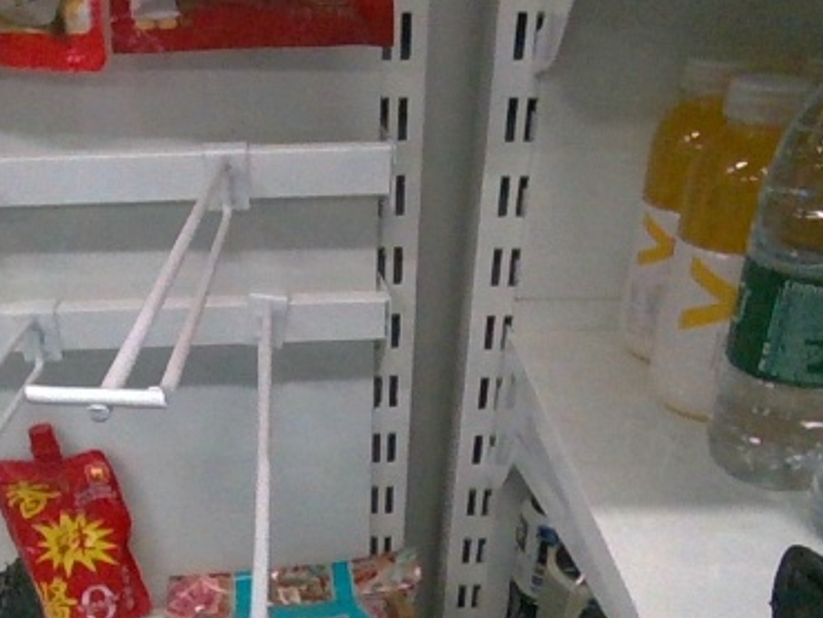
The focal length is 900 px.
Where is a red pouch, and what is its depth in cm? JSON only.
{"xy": [65, 512], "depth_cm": 66.8}
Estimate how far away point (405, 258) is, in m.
0.612
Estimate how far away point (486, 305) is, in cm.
62.5
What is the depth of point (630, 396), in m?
0.542
